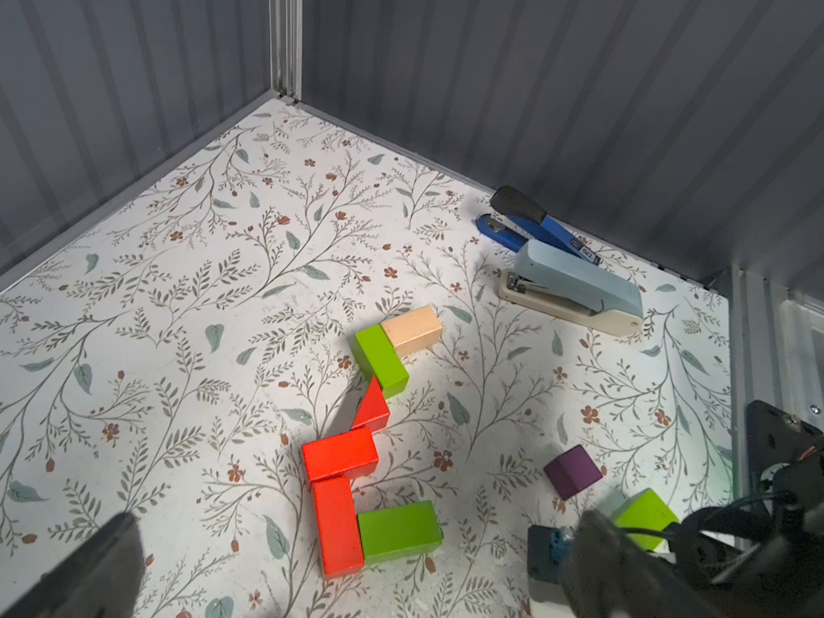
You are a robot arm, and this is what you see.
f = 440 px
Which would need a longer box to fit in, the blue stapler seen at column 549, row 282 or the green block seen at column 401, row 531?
blue stapler
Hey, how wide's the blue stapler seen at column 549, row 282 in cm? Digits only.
6.5
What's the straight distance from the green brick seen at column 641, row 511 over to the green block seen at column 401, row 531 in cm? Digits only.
20.0
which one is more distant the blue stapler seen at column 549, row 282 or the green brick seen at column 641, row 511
blue stapler
